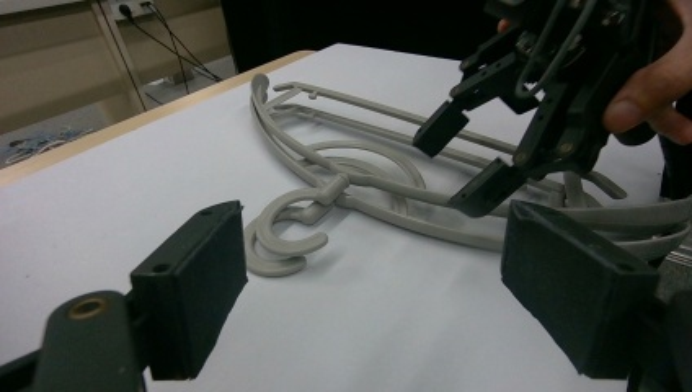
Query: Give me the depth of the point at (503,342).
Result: Roughly 0.189 meters.
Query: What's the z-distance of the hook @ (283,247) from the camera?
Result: About 0.237 meters from the camera.
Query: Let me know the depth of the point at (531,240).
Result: Depth: 0.087 meters.
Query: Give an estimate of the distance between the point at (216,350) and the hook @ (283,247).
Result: About 0.073 meters, straight-line.
